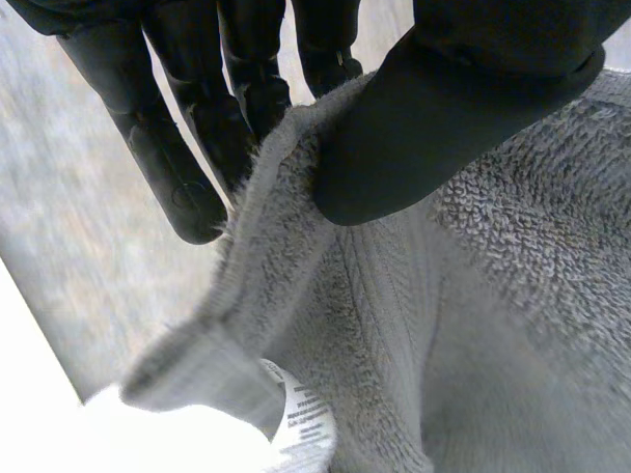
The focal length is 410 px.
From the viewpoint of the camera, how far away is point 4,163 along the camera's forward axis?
1.559 feet

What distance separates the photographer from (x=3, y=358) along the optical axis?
49.0 cm

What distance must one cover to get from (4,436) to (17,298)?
16.3cm

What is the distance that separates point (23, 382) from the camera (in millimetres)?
502

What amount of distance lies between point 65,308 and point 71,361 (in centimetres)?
7.7

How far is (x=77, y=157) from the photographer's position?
1.596 feet

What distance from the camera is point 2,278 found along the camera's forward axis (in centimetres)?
49.9

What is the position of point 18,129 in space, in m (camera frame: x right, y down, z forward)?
(-0.348, -0.126, 0.468)

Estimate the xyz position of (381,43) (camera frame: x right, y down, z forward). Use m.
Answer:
(0.082, -0.243, 0.510)

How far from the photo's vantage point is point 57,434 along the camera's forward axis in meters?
0.489

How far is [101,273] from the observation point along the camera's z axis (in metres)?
0.528

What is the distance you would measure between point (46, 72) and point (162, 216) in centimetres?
20.6

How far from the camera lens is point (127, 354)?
0.560 metres

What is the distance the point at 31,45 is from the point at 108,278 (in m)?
0.286
